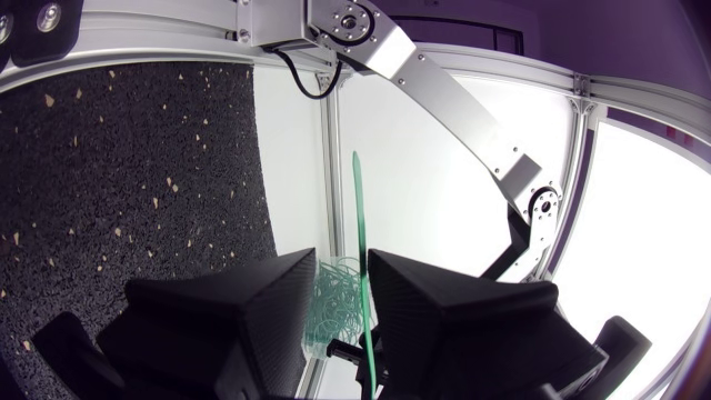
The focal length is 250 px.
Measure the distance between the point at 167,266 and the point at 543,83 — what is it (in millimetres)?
803

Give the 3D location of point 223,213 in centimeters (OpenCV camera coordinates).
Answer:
(-11.9, 2.6, 22.8)

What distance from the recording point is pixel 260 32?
7.69 inches

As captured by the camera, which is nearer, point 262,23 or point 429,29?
point 262,23

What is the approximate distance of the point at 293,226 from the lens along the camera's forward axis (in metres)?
0.456

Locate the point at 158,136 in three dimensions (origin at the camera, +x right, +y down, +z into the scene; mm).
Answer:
(-132, -36, 140)

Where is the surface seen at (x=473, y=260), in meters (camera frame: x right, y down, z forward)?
(0.438, 0.248, 0.756)

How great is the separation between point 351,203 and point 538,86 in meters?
0.636

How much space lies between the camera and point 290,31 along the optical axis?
195mm

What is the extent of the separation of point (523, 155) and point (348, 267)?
0.452 m

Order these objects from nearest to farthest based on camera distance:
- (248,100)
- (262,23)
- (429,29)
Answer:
(262,23) → (248,100) → (429,29)

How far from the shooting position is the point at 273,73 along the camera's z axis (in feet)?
1.102

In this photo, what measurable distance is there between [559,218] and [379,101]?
674 millimetres

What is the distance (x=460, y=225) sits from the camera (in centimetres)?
71.4

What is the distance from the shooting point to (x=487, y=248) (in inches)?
28.76

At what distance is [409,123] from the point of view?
24.77 inches

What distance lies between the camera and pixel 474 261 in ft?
2.483

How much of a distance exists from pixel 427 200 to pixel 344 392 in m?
0.587

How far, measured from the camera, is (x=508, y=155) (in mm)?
226

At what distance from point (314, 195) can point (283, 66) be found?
12.73 inches

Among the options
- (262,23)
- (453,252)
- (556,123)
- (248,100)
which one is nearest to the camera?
(262,23)

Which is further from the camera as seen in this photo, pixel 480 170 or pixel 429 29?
pixel 429 29

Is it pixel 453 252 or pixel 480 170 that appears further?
pixel 453 252
